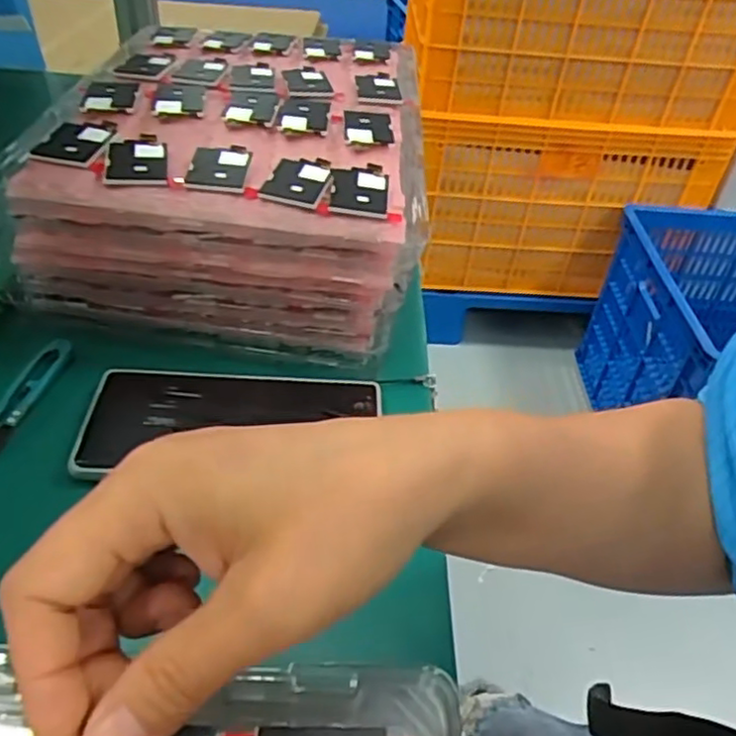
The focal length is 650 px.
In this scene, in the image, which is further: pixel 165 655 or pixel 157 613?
pixel 157 613

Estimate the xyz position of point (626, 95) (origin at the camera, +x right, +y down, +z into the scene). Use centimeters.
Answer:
(46.8, -49.4, 117.0)

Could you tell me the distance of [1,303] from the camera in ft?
1.341

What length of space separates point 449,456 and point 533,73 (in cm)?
114.3

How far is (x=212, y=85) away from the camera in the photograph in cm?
47.8

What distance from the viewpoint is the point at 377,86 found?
510 mm

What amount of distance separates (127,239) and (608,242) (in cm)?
119.9

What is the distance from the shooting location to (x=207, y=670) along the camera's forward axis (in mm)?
162

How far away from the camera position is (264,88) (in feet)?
1.579

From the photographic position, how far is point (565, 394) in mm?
1518

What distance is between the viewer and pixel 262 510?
16.4cm

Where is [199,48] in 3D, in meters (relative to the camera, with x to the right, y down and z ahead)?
(-0.140, -0.266, 0.531)

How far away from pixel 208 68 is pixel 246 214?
0.199 metres

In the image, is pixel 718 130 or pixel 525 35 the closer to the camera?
pixel 525 35

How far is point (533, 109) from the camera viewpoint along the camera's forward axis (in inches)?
46.99

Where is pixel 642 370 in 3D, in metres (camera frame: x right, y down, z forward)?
(0.507, 0.005, 1.215)

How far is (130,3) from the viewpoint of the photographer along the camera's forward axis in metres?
0.743

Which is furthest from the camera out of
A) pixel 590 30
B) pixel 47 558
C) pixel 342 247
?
pixel 590 30

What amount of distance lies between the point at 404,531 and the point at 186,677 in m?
0.064

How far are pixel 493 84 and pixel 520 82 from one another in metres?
0.049

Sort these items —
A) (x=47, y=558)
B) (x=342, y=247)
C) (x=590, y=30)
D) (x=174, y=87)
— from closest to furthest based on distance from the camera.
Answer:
(x=47, y=558)
(x=342, y=247)
(x=174, y=87)
(x=590, y=30)

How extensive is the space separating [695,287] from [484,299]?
449 millimetres

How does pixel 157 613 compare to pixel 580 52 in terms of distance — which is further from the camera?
pixel 580 52
